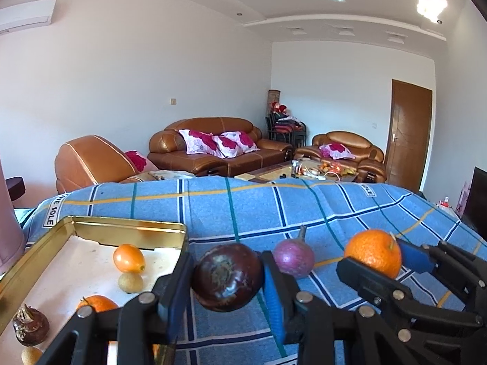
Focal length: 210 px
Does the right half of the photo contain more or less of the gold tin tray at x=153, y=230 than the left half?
less
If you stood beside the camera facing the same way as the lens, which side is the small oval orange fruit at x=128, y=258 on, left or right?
left
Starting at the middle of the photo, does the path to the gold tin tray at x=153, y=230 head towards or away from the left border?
towards
